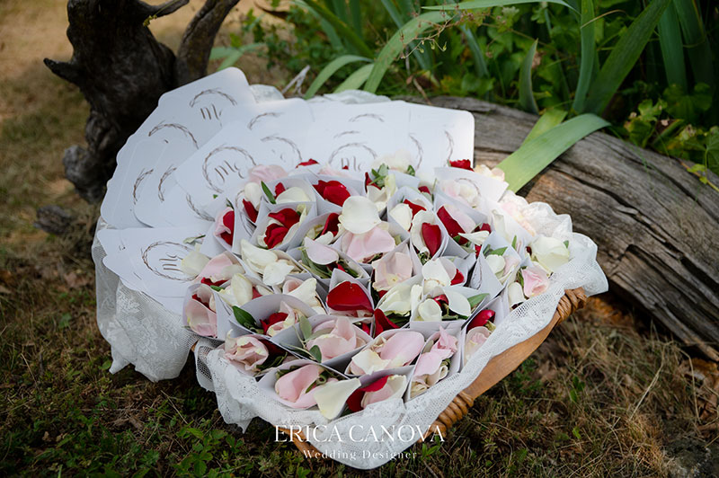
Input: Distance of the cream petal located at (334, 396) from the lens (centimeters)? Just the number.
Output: 67.0
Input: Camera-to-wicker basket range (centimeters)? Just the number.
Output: 72.0
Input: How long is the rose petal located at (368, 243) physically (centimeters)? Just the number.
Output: 5.9
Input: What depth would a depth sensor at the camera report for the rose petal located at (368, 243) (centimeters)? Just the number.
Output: 77.6
